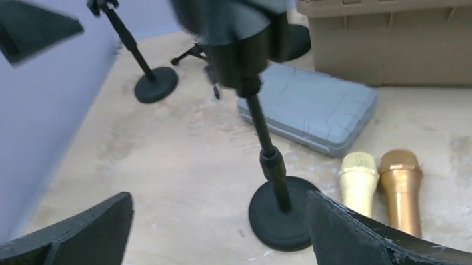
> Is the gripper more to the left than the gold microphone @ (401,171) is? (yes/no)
Yes
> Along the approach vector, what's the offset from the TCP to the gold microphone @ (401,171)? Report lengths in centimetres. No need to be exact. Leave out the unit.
15
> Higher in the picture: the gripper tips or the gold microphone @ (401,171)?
The gold microphone @ (401,171)
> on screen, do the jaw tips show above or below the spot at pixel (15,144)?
Below
